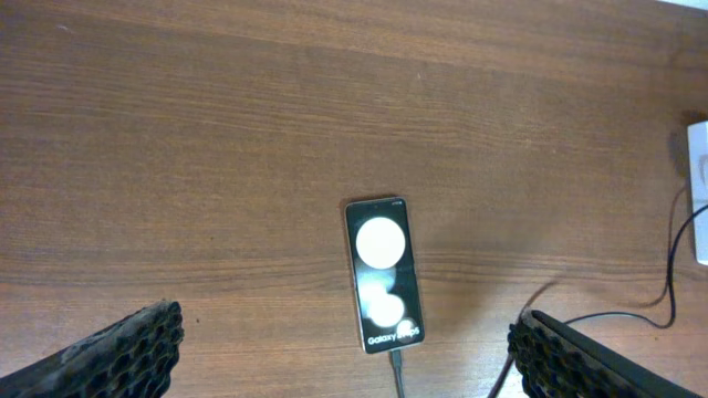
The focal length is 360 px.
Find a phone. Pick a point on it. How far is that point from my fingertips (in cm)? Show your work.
Where the fingertips would meet: pixel (350, 326), depth ≈ 9.5 cm
Phone: pixel (392, 330), depth ≈ 39.5 cm
Ahead = object depth − fingertip depth = 39.5 − 9.5 = 30.0 cm
Right of the fingertips ≈ 4.2 cm
Down from the fingertips ≈ 11.0 cm
Distance = √(ahead² + right² + down²) = √(30.0² + 4.2² + 11.0²) = 32.2 cm
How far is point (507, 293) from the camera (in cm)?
43.8
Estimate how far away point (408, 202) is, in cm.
42.0
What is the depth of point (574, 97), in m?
0.491
